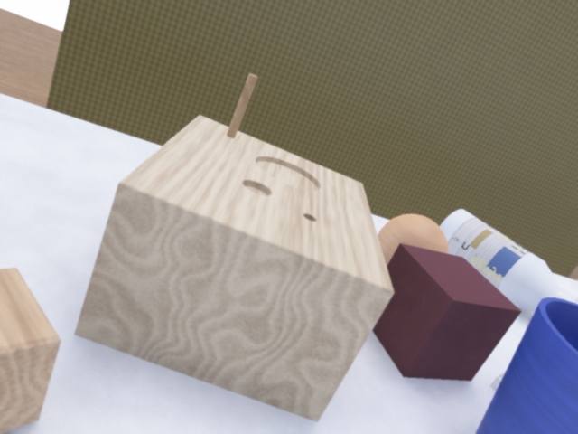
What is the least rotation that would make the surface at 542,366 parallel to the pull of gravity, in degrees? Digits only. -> 9
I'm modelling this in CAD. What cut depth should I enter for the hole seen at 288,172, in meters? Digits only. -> 0.003
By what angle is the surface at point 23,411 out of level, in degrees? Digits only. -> 90
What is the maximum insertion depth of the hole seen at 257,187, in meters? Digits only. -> 0.003
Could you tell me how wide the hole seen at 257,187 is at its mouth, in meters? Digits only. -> 0.015
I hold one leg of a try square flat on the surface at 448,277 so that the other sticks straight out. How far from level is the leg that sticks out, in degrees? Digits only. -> 90
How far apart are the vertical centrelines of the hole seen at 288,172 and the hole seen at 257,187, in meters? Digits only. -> 0.044
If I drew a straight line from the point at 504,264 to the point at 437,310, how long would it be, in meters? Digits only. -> 0.196
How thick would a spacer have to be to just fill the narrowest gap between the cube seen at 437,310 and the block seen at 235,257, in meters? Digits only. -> 0.031
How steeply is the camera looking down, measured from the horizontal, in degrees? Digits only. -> 22
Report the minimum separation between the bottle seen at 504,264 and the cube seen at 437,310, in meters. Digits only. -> 0.120
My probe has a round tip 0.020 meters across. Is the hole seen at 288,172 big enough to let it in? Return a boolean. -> True
